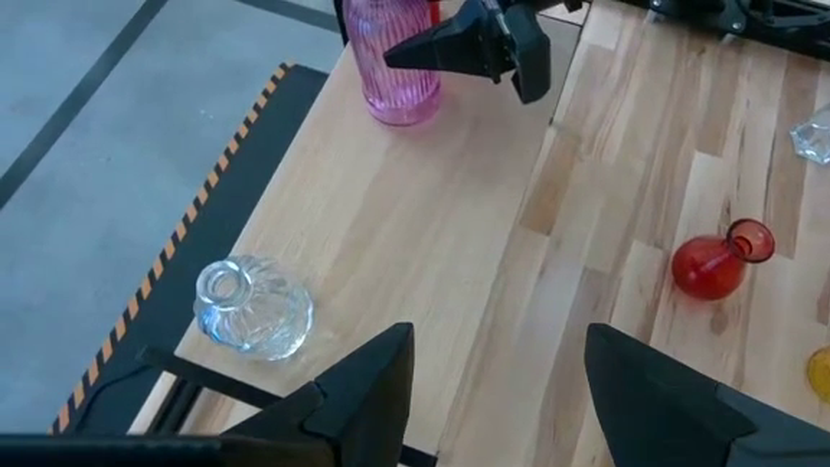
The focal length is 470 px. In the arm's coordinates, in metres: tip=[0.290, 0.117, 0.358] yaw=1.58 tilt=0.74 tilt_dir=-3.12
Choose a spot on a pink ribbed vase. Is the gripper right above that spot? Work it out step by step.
Pink ribbed vase: at (401, 92)
Spot straight below the gripper: (478, 429)
Offset right in the picture ~ -0.062 m
Offset up in the picture ~ 0.239 m
Picture right, in the arm's axes = (cos(yaw), sin(yaw)) = (cos(1.58), sin(1.58)) = (-0.009, 1.000)
Picture up, in the arm's axes = (-sin(yaw), cos(yaw)) = (-1.000, -0.009)
Move = offset right * picture right + offset up * picture up = -0.062 * (-0.009, 1.000) + 0.239 * (-1.000, -0.009) = (-0.238, -0.064) m
New position = tip + move = (0.290, 0.117) + (-0.238, -0.064) = (0.052, 0.053) m
Distance to move = sqrt((-0.238)**2 + (-0.064)**2) = 0.246 m
Lined up (within 0.02 m)? 0.246 >= 0.02, so no
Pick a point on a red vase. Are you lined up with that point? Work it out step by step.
Red vase: at (712, 258)
Spot straight below the gripper: (478, 429)
Offset right in the picture ~ 0.226 m
Offset up in the picture ~ 0.153 m
Picture right, in the arm's axes = (cos(yaw), sin(yaw)) = (cos(1.58), sin(1.58)) = (-0.009, 1.000)
Picture up, in the arm's axes = (-sin(yaw), cos(yaw)) = (-1.000, -0.009)
Move = offset right * picture right + offset up * picture up = 0.226 * (-0.009, 1.000) + 0.153 * (-1.000, -0.009) = (-0.155, 0.225) m
New position = tip + move = (0.290, 0.117) + (-0.155, 0.225) = (0.135, 0.342) m
Distance to move = sqrt((-0.155)**2 + 0.225**2) = 0.273 m
Lined up (within 0.02 m)? 0.273 >= 0.02, so no
